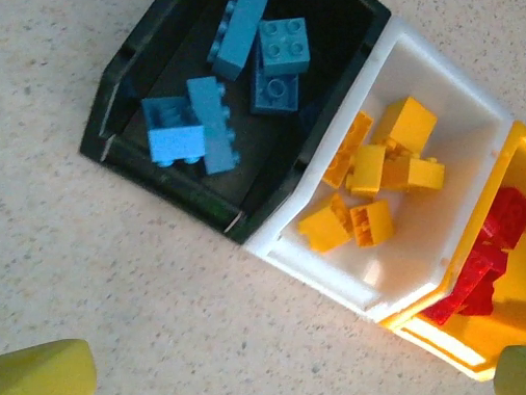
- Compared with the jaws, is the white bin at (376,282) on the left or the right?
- right
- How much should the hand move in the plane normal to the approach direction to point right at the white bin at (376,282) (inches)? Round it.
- 3 in right, 5 in down
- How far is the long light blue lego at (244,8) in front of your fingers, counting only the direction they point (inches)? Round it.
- 10 in
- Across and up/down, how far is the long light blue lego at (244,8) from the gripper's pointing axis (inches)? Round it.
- 1 in left, 3 in up
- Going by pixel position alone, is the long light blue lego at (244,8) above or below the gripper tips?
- above
